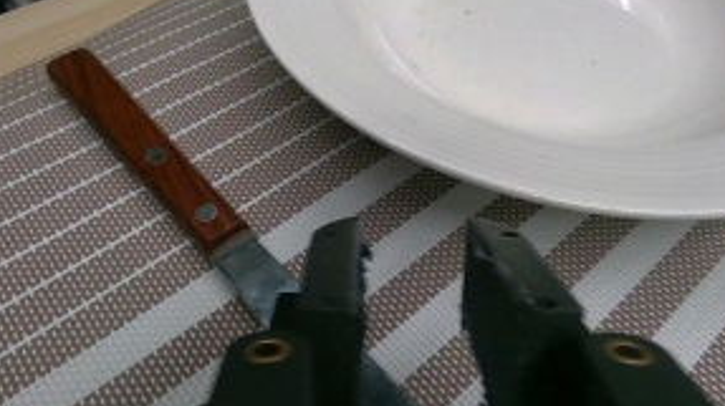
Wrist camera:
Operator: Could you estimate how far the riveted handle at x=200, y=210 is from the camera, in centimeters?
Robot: Roughly 14.9cm
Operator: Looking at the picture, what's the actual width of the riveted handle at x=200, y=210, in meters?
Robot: Roughly 0.014m
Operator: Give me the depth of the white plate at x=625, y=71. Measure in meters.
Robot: Roughly 0.189m
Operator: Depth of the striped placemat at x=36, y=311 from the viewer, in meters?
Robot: Roughly 0.140m
